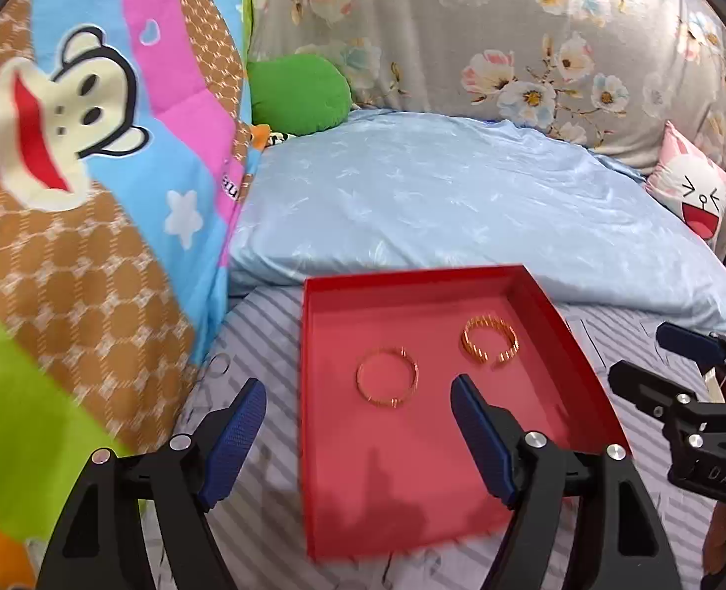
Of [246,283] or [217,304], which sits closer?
[217,304]

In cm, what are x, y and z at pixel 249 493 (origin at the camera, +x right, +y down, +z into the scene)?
(-8.4, 14.9, 18.2)

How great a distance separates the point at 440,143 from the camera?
69.2 cm

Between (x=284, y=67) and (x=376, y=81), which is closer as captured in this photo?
(x=284, y=67)

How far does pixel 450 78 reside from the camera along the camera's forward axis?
2.541 ft

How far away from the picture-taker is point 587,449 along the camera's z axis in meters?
0.19

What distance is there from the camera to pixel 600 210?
48.0 cm

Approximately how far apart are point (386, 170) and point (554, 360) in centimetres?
42.7

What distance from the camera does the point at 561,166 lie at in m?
0.67

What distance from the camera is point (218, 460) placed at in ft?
0.23

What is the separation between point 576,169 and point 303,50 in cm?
91.8

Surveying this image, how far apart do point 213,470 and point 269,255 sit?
304 millimetres

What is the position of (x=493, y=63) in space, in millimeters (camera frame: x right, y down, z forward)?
(421, -736, 700)

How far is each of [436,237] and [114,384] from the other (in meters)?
0.37

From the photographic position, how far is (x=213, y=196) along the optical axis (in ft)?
1.06

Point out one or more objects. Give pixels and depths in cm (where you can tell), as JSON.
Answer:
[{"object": "light blue pillow", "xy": [455, 198], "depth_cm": 45.0}, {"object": "cartoon monkey quilt", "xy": [83, 174]}, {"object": "red tray", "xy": [406, 280], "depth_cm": 30.7}, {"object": "thin bangle", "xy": [386, 400]}, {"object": "chain cuff", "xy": [470, 347]}, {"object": "floral pillow", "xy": [505, 49]}]

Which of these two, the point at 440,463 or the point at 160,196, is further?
the point at 160,196

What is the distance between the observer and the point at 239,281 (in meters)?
0.36
